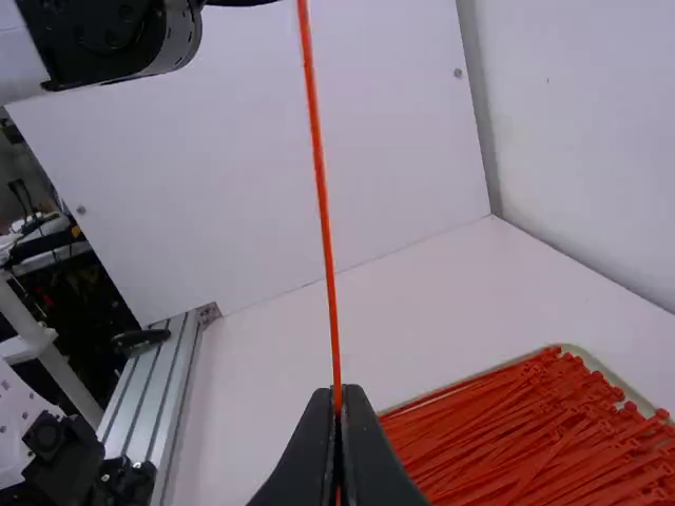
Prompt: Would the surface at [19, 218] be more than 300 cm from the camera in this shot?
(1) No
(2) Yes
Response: (1)

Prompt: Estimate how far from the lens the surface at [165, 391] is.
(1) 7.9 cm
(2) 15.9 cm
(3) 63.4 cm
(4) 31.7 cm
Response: (3)

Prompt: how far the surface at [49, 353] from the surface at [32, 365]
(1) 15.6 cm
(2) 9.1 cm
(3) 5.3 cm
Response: (3)

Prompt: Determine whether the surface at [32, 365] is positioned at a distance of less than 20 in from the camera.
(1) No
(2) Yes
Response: (1)

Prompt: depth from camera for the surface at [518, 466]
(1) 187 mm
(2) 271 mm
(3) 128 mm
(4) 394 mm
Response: (4)

